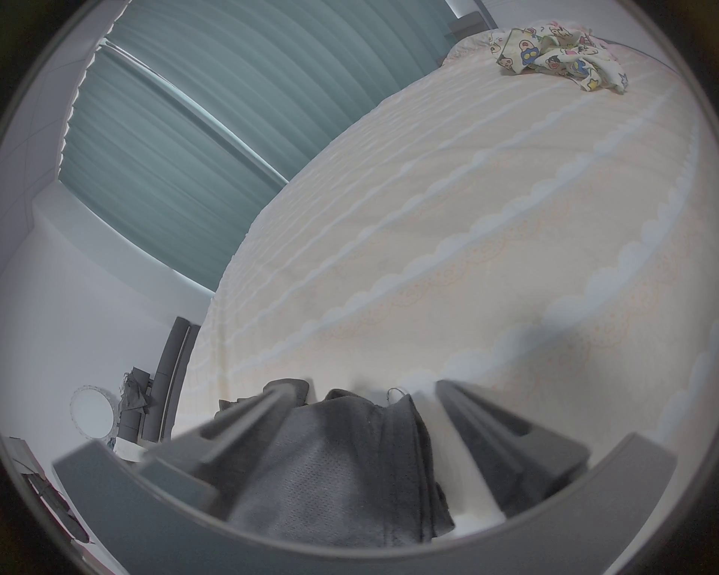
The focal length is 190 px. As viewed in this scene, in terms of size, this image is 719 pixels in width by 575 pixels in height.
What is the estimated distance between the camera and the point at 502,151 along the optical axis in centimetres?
13.3

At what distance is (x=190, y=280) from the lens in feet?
5.742

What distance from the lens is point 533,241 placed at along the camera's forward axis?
0.089 metres

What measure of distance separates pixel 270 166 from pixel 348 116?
0.660 metres

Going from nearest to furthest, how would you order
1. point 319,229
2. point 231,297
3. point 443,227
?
point 443,227 → point 319,229 → point 231,297

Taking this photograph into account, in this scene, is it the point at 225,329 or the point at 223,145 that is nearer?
the point at 225,329

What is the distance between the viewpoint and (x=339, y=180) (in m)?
0.366

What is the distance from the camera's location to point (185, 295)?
164.1cm

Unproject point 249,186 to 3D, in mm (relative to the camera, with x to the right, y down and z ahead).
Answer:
(-856, -797, 1299)

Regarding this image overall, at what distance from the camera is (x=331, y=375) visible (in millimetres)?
136

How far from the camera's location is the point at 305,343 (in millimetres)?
174

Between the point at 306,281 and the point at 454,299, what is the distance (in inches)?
6.81

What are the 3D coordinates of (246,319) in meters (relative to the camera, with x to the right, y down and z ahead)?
(-0.196, 0.056, 0.309)

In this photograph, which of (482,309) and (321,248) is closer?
(482,309)

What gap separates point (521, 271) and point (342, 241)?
181 millimetres

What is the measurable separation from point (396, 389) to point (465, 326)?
2.07 inches

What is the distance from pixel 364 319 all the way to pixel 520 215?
0.433 ft

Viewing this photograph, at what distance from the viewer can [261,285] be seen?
339mm

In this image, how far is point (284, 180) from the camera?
1317 mm

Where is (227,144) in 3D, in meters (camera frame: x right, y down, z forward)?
(-0.941, -1.026, 1.019)

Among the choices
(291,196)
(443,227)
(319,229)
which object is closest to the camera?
(443,227)

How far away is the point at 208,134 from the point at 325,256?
5.334 ft

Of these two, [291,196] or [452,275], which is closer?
[452,275]
